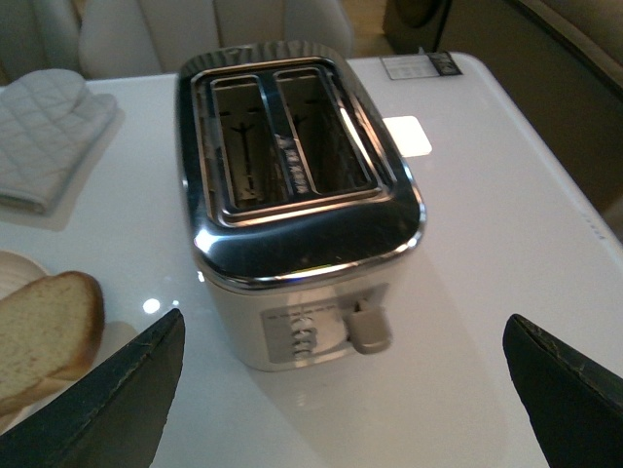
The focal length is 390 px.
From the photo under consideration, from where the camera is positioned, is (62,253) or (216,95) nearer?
(216,95)

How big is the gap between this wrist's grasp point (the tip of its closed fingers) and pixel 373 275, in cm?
13.6

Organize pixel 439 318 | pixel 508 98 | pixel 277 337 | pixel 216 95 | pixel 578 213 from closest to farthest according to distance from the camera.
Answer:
pixel 277 337 < pixel 216 95 < pixel 439 318 < pixel 578 213 < pixel 508 98

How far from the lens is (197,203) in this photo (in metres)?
0.24

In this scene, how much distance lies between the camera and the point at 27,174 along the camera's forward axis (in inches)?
18.01

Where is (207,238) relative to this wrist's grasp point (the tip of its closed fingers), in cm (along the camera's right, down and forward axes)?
(-6.7, -2.2, 12.3)

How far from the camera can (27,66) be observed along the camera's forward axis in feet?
2.50

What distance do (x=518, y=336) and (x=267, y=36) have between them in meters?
0.83

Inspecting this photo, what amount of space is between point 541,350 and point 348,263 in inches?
5.47

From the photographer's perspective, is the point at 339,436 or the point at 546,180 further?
the point at 546,180

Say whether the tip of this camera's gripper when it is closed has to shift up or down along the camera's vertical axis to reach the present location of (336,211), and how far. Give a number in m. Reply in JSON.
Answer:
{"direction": "up", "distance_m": 0.039}

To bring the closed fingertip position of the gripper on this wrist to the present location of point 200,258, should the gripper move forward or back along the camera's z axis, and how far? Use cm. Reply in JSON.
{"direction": "forward", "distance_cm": 11.9}

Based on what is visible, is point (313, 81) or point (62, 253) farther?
point (62, 253)

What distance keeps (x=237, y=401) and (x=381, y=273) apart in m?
0.20

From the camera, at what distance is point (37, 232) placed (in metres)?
0.45

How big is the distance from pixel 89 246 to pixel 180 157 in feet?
0.82

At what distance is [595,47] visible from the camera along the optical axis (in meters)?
0.92

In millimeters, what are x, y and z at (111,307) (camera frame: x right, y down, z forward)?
(-207, 72, 400)

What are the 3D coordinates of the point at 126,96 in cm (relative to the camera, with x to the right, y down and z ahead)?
(-29.5, -22.6, 61.3)

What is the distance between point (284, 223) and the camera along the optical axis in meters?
0.23

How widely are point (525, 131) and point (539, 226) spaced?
19.6 centimetres

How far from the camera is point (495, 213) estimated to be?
1.636 ft

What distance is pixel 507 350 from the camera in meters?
0.10

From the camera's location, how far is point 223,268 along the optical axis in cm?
21.3

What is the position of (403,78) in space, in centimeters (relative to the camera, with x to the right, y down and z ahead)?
(15.8, -27.4, 66.3)

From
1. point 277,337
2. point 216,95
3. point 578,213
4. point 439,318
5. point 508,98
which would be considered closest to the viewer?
point 277,337

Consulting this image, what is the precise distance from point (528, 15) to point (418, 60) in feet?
2.52
